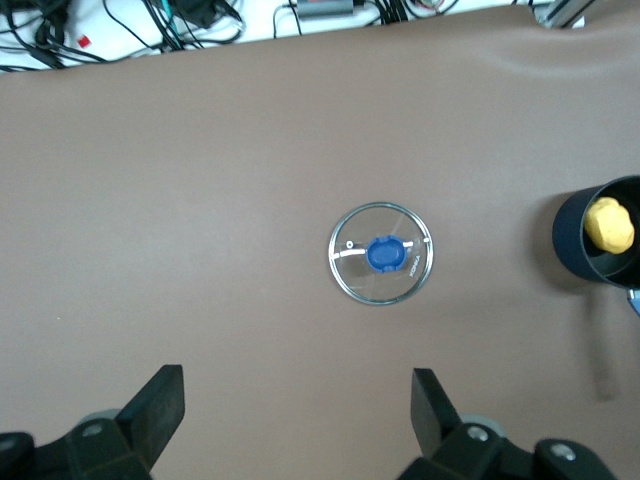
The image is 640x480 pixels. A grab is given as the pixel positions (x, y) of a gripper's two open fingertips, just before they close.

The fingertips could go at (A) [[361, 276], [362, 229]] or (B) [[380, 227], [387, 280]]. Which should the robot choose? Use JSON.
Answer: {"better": "B", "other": "slips"}

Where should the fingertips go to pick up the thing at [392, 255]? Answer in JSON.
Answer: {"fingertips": [[382, 276], [384, 230]]}

